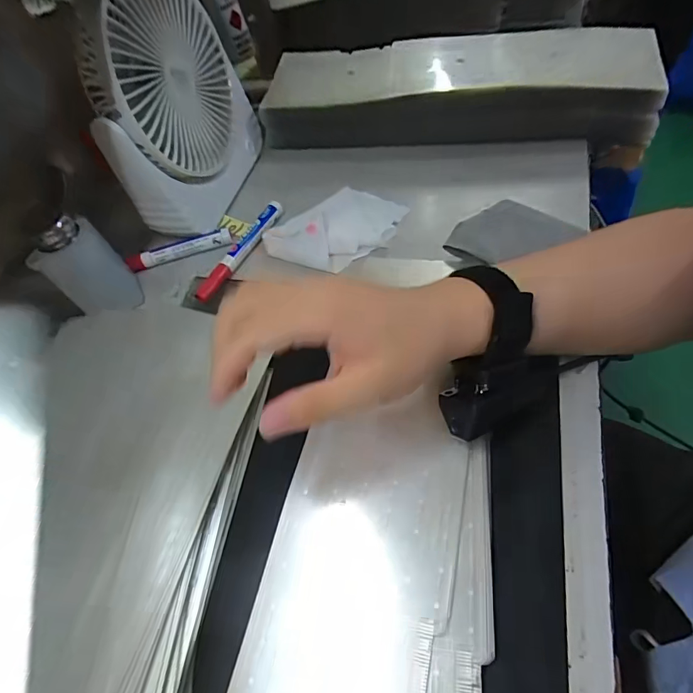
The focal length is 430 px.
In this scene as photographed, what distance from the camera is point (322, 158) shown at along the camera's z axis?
1.841ft

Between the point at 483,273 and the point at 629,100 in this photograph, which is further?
the point at 629,100

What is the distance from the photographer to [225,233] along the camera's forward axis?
475 mm

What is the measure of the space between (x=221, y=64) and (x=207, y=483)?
0.45 metres

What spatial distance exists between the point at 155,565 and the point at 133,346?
0.544 feet

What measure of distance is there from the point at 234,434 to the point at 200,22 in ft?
1.35

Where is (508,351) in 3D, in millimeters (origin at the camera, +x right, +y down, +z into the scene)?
(99, 4, 254)

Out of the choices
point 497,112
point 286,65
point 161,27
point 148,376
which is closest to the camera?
point 148,376

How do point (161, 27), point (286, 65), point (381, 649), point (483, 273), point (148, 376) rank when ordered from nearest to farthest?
1. point (381, 649)
2. point (483, 273)
3. point (148, 376)
4. point (161, 27)
5. point (286, 65)

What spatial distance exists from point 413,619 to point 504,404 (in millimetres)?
141

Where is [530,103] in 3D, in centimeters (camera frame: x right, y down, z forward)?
(18.7, -24.4, 44.5)

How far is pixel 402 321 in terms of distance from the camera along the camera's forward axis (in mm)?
225

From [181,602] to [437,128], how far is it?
51.0cm

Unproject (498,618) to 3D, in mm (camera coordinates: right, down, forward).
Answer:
(91, 162, 236)

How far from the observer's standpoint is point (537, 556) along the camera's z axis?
249mm

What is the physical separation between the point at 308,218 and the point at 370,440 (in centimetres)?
26.1

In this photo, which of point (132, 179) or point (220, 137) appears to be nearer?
point (132, 179)

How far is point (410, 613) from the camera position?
22.5 centimetres

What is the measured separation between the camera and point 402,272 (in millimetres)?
389

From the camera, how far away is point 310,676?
0.22 metres

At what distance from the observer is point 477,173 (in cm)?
46.6

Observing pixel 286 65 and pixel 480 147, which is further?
pixel 286 65

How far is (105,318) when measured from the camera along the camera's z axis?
367mm
